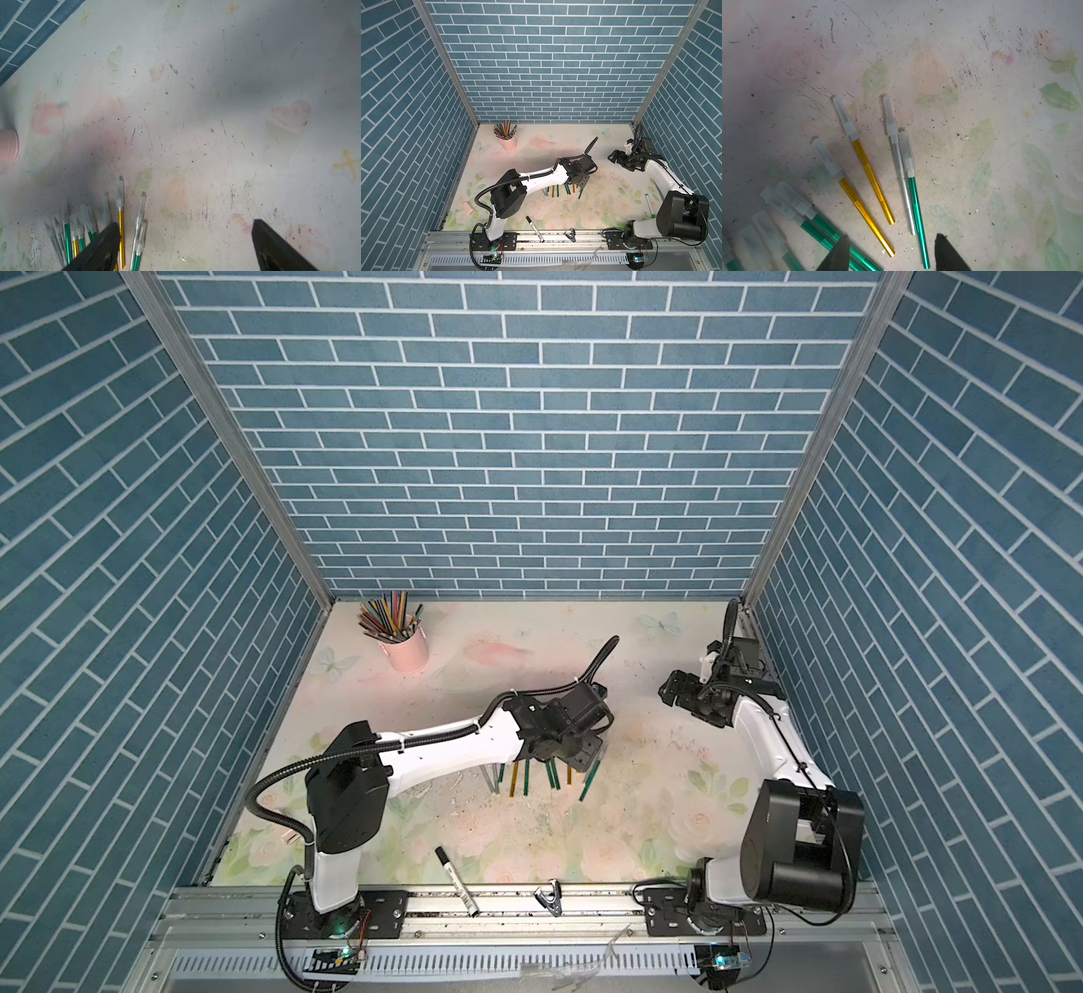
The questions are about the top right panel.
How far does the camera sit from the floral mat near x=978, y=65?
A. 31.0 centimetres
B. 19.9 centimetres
B.
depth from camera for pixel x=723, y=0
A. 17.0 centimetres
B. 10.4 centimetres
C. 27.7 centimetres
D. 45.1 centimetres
A.
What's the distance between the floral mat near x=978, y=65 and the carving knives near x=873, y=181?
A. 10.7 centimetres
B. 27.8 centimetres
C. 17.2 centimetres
C.
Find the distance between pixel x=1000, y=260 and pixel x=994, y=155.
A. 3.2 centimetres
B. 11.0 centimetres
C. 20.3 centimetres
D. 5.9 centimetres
B.
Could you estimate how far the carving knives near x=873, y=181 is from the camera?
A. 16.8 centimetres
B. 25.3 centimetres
A.
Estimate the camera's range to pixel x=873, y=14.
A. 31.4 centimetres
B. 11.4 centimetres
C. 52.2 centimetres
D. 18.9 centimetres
D.
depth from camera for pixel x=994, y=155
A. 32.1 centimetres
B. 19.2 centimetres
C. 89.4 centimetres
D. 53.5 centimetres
B.
